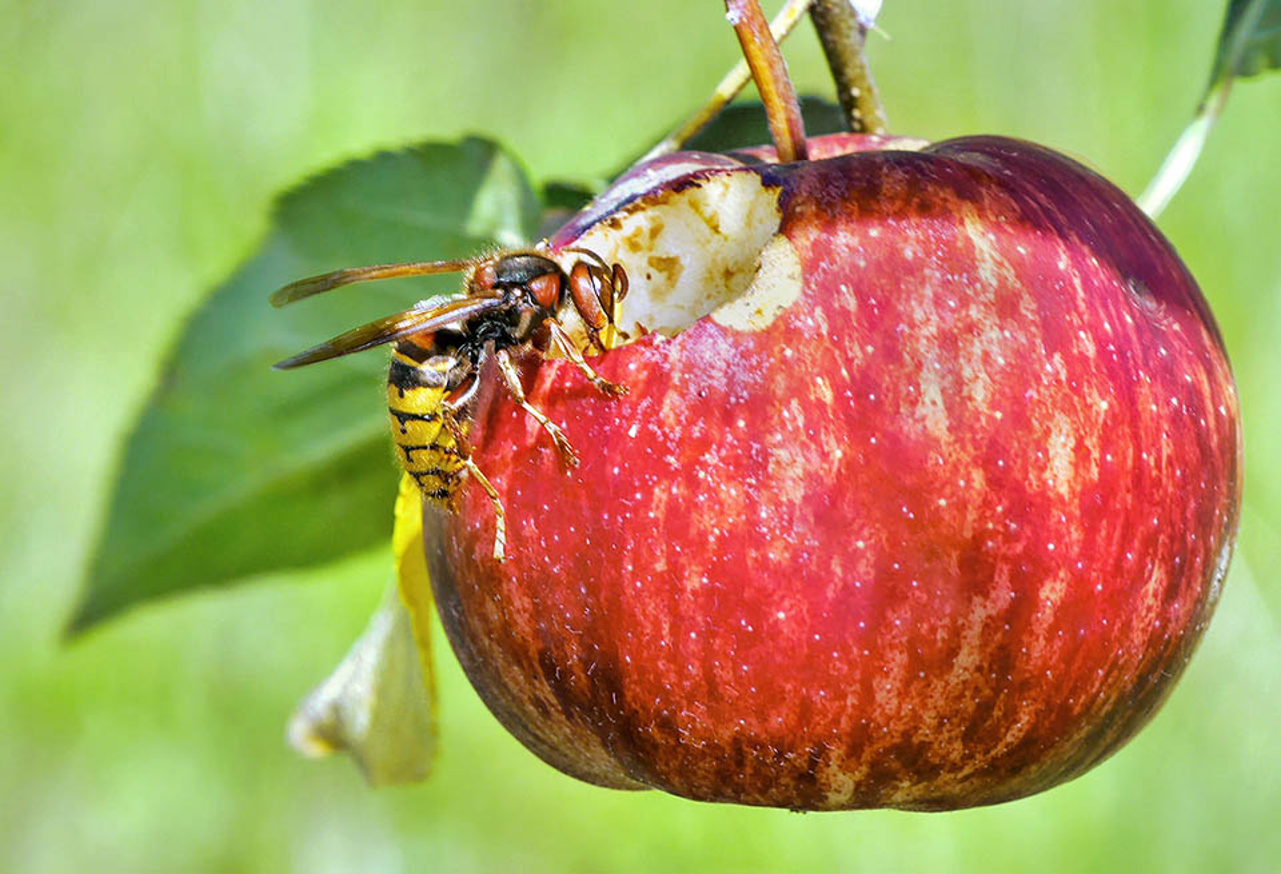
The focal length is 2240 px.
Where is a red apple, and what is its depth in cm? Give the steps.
Position in the image: (853, 483)
Edge pixels: (453, 643), (1220, 343)
Apparent size = sqrt((1220 - 453)^2 + (643 - 343)^2) = 824 px
True size: about 6.5 cm
Depth = focal length * true size / apparent size = 2240 * 6.5 / 824 = 17.7 cm
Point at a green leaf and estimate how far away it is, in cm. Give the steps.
Position in the image: (310, 423)
Edge pixels: (74, 631), (470, 139)
Apparent size = sqrt((470 - 74)^2 + (631 - 139)^2) = 632 px
True size: about 6.7 cm
Depth = focal length * true size / apparent size = 2240 * 6.7 / 632 = 23.7 cm
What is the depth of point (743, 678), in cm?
17.6
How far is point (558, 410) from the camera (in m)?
0.18
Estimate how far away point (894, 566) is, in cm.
17.3
